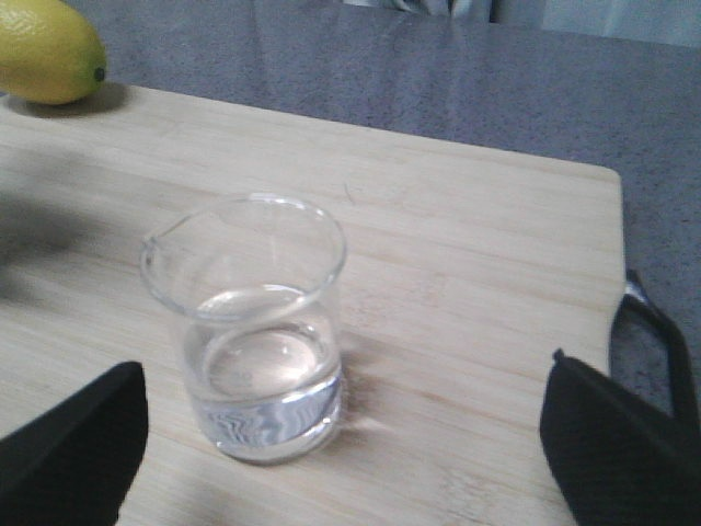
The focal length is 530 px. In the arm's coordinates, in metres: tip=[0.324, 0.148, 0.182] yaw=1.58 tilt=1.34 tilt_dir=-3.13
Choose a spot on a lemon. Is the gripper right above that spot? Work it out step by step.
Lemon: at (52, 49)
Going straight down, the gripper lands at: (360, 494)
Gap right in the image ≈ -0.163 m
Gap up in the image ≈ 0.235 m
Image right, in the arm's axes = (cos(yaw), sin(yaw)) = (cos(1.58), sin(1.58)) = (-0.009, 1.000)
Image up, in the arm's axes = (-sin(yaw), cos(yaw)) = (-1.000, -0.009)
Move = gap right × image right + gap up × image up = -0.163 × (-0.009, 1.000) + 0.235 × (-1.000, -0.009) = (-0.234, -0.165) m
Target = tip + move = (0.324, 0.148) + (-0.234, -0.165) = (0.090, -0.017) m
Distance to move = √((-0.234)² + (-0.165)²) = 0.286 m
Lined up (within 0.02 m)? 0.286 ≥ 0.02, so no
